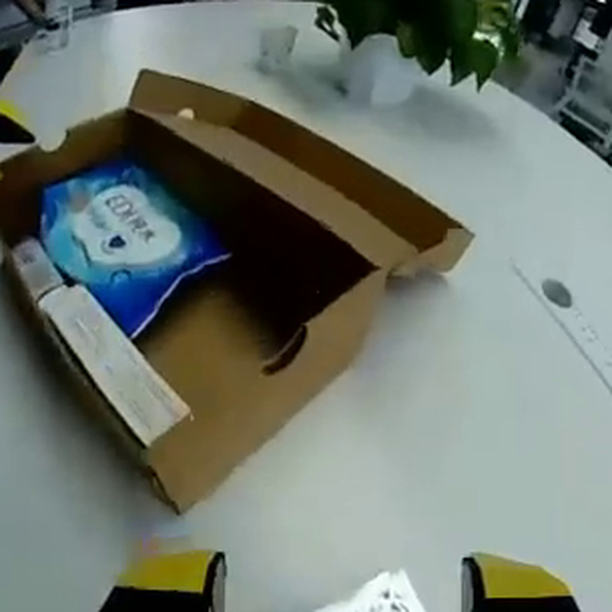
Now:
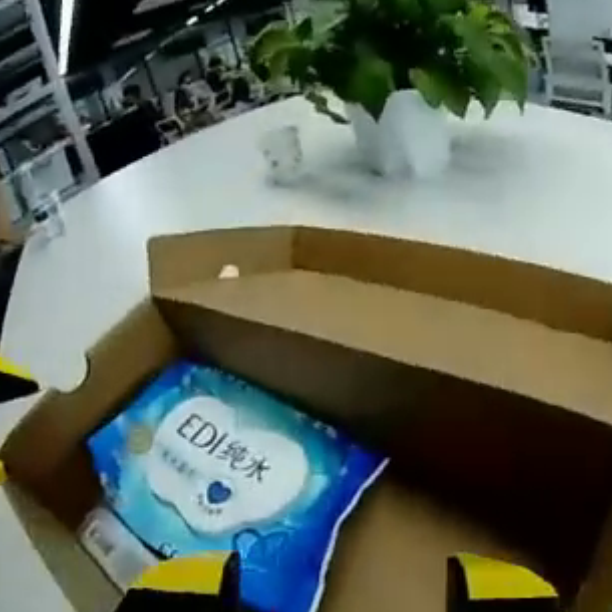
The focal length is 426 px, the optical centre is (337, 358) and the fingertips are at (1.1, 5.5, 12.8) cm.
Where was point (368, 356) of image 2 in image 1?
[249, 182]
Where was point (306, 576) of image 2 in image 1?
[147, 304]
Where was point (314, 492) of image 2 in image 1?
[176, 258]
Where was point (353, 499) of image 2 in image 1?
[197, 267]
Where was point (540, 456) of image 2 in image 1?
[318, 270]
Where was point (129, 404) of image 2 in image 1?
[81, 175]
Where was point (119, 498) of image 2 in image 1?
[48, 234]
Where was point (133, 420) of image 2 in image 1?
[80, 186]
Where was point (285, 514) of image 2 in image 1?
[152, 265]
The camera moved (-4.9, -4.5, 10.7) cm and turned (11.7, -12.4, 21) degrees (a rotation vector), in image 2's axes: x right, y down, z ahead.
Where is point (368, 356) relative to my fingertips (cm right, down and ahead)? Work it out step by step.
Match in image 1: (249, 182)
Lens distortion: too large to triangulate
Depth ≈ 18.2 cm
Right of the camera = (x − centre x) × depth ÷ focal length = (368 − 337) × 18.2 ÷ 426 = 1.3 cm
Down from the camera = (y − centre y) × depth ÷ focal length = (356 − 358) × 18.2 ÷ 426 = -0.1 cm
Offset = (right, down, depth) − fingertips = (1.3, -0.1, 18.2) − (1.1, 5.5, 12.8) = (0.2, -5.6, 5.4) cm
Between the fingers? no
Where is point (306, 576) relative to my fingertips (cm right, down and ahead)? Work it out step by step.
Match in image 1: (147, 304)
Lens distortion: too large to triangulate
Depth ≈ 17.6 cm
Right of the camera ≈ -1.4 cm
Down from the camera ≈ 10.0 cm
Offset = (right, down, depth) − fingertips = (-1.4, 10.0, 17.6) − (1.1, 5.5, 12.8) = (-2.5, 4.5, 4.8) cm
Between the fingers? no
